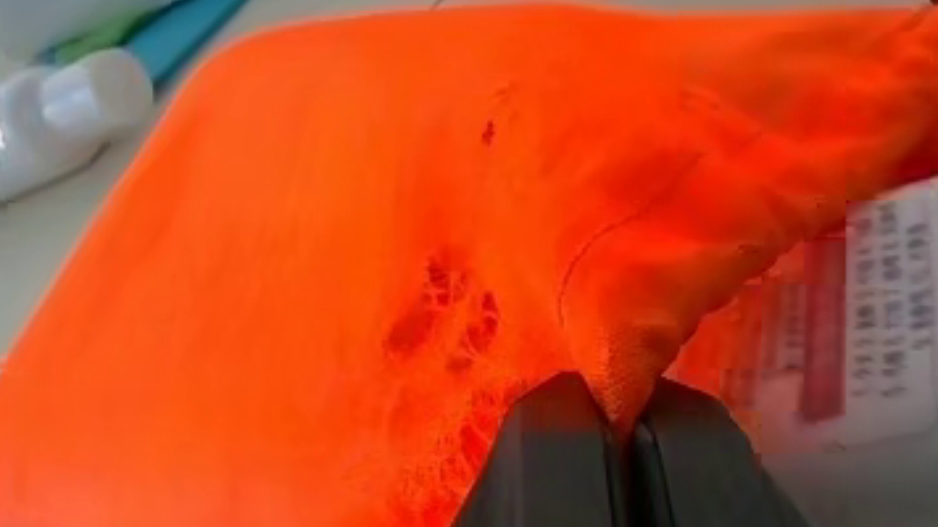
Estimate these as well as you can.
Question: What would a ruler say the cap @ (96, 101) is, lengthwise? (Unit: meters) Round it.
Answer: 0.04 m

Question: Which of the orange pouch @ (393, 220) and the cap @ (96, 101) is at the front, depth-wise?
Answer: the orange pouch

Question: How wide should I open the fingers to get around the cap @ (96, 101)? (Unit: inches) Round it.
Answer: 1 in

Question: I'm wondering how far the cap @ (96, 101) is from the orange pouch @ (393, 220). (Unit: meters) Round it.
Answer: 0.24 m

